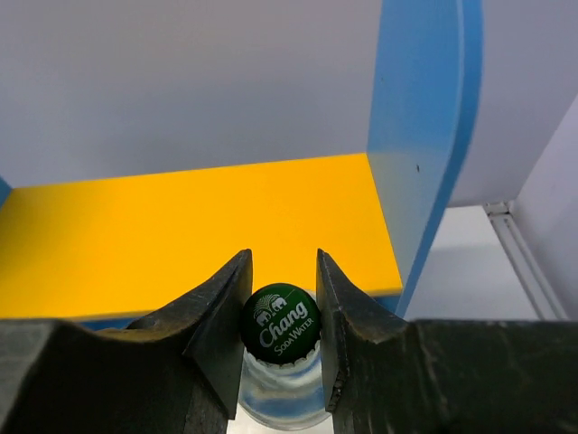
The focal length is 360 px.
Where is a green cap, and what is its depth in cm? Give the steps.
Position in the image: (280, 316)
Endpoints: (280, 283), (280, 363)
Apparent size = 363 − 283 = 80 px
Real size ≈ 2.4 cm
Distance = focal length × real size / apparent size = 360 × 2.4 / 80 = 10.8 cm
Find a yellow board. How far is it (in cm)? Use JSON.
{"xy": [105, 248], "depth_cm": 40.8}
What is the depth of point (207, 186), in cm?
45.9
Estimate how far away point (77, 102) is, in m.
0.539
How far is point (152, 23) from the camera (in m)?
0.459
